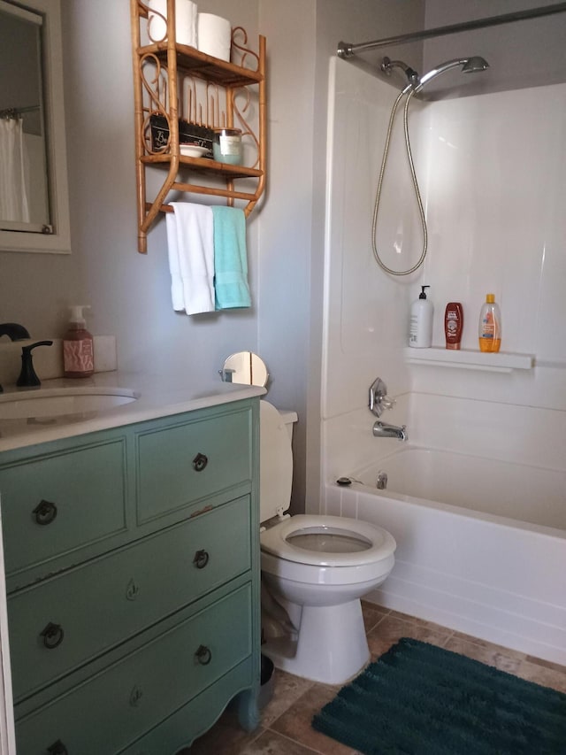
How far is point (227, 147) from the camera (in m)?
2.135
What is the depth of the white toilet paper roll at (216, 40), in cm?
202.0
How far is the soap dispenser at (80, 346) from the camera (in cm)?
182.0
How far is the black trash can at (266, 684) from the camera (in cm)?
193.7
